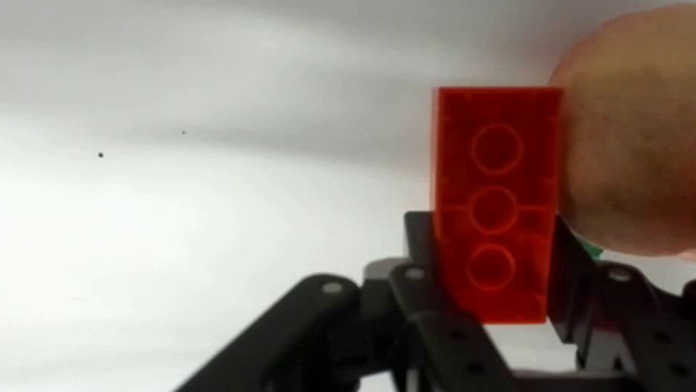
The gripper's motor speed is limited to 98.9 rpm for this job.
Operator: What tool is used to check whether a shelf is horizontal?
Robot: A spirit level
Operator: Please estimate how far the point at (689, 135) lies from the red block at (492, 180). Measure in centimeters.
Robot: 4.7
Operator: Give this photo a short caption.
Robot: Red toy brick in a black gripper
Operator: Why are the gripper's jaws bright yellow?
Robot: The jaws are not yellow; they are black.
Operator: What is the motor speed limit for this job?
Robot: The motor speed limit is 98.9 rpm.
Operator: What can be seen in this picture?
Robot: A black gripper is around a red plastic brick, with a rounded tan shape beside it and a pale surface behind.
